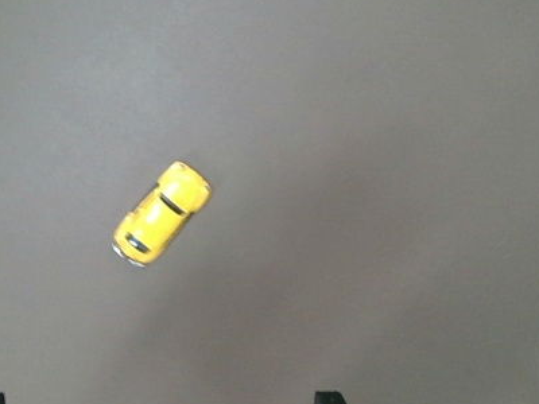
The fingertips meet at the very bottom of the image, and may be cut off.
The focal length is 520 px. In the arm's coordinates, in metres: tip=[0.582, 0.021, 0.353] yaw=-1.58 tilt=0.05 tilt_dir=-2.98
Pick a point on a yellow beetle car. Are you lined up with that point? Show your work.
Yellow beetle car: at (179, 194)
Where the gripper would land: (180, 220)
Gap right in the image ≈ 0.000 m
Gap up in the image ≈ 0.024 m
Image right, in the arm's axes = (cos(yaw), sin(yaw)) = (cos(-1.58), sin(-1.58)) = (-0.009, -1.000)
Image up, in the arm's axes = (-sin(yaw), cos(yaw)) = (1.000, -0.009)
Move = gap right * image right + gap up * image up = 0.000 * (-0.009, -1.000) + 0.024 * (1.000, -0.009) = (0.024, 0.000) m
Goal = tip + move = (0.582, 0.021) + (0.024, 0.000) = (0.606, 0.021) m
Length of the move = sqrt(0.024^2 + 0.000^2) = 0.024 m
Lined up (within 0.02 m)? 0.024 >= 0.02, so no
